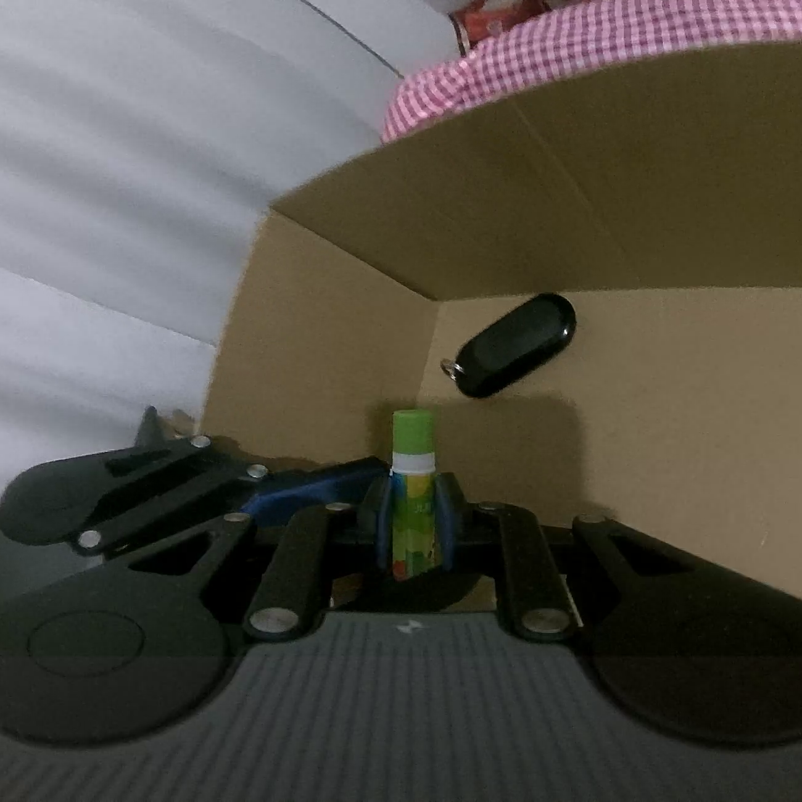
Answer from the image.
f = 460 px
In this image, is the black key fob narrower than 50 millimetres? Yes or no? Yes.
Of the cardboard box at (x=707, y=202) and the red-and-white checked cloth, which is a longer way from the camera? The red-and-white checked cloth is the more distant one.
